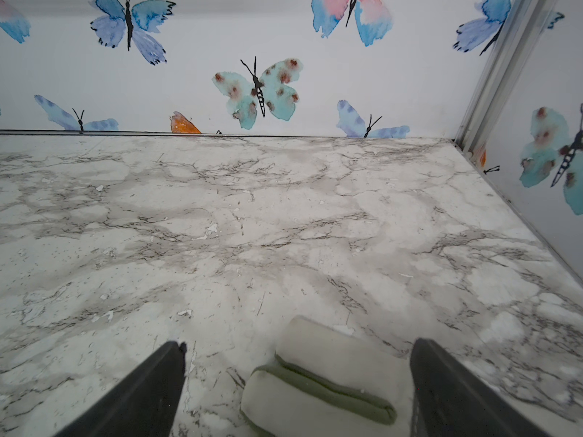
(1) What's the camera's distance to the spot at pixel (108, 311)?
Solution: 197 millimeters
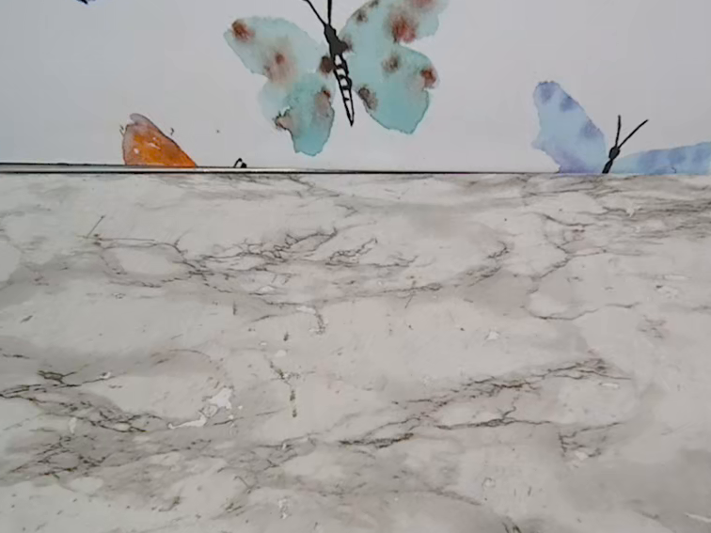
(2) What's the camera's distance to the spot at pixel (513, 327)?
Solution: 306 millimeters
